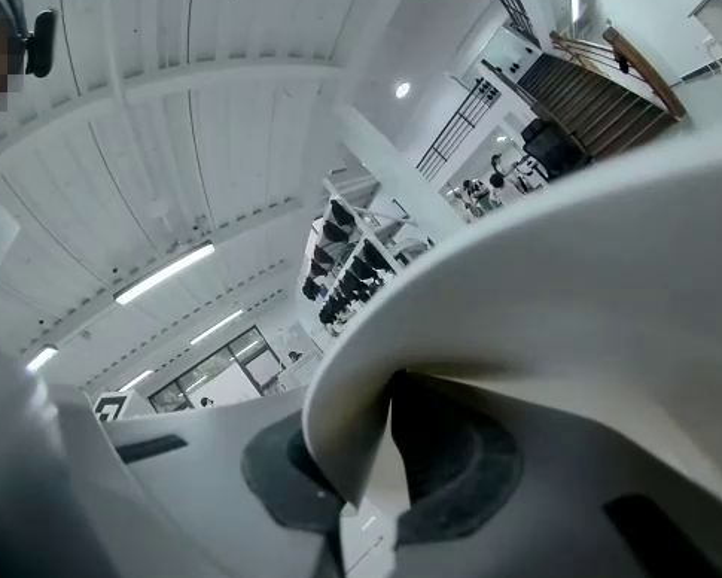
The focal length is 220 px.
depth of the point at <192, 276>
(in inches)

119.8 in

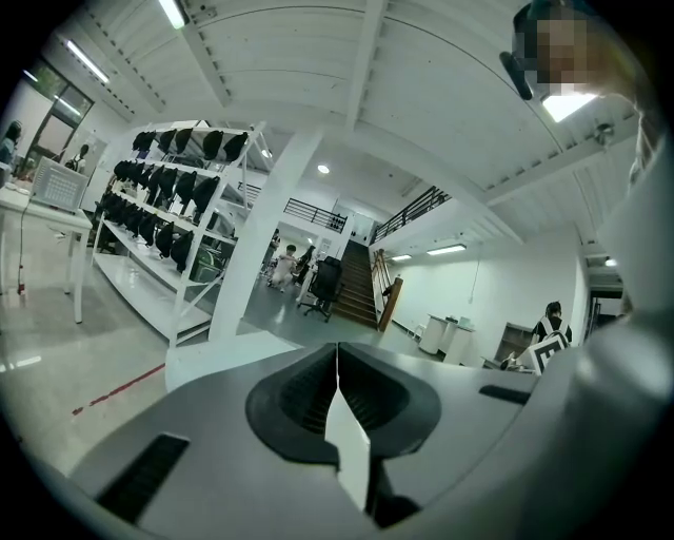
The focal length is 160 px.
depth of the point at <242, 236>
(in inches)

52.4 in

